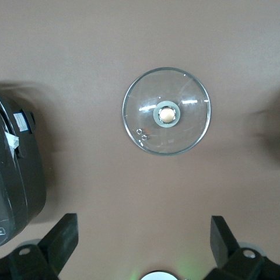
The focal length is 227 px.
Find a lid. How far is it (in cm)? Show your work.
Position in the image: (165, 110)
Opposite edges: (123, 114), (210, 108)
Apparent span = √((210 - 123)² + (114 - 108)²) = 87 px
True span ≈ 24.2 cm
Depth = focal length × true span / apparent span = 227 × 24.2 / 87 = 63.1 cm
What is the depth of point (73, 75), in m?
0.604
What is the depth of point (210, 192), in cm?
67.4
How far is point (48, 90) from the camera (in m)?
0.611
